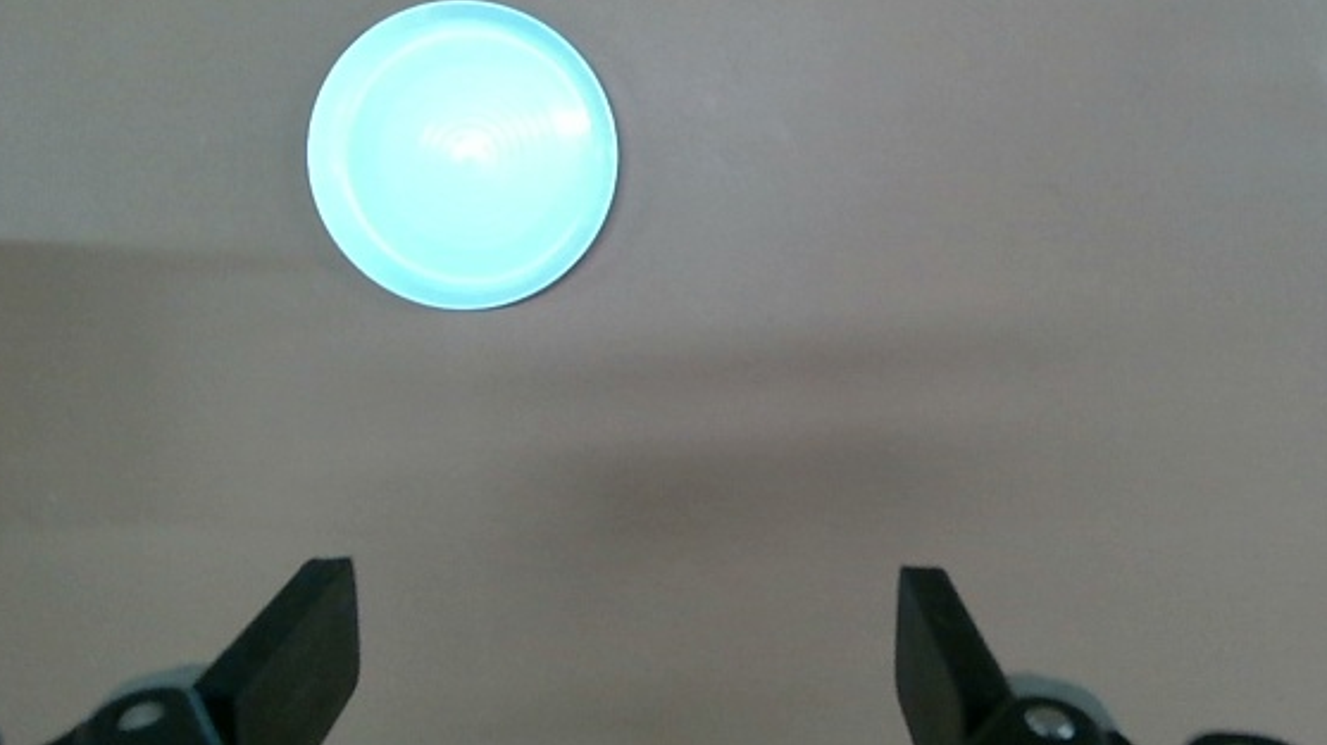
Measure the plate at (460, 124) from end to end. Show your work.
Real span ≈ 18.5 cm
Edge pixels: (462, 1), (462, 308)
Span in pixels = 308 - 1 = 307 px
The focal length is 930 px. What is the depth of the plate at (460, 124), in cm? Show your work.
Depth = focal length · real span / span in pixels = 930 · 18.5 / 307 = 56.0 cm
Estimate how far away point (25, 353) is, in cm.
57.3
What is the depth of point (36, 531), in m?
0.580
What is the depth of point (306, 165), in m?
0.571
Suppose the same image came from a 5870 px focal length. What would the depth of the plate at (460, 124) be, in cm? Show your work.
Depth = focal length · real span / span in pixels = 5870 · 18.5 / 307 = 353.7 cm
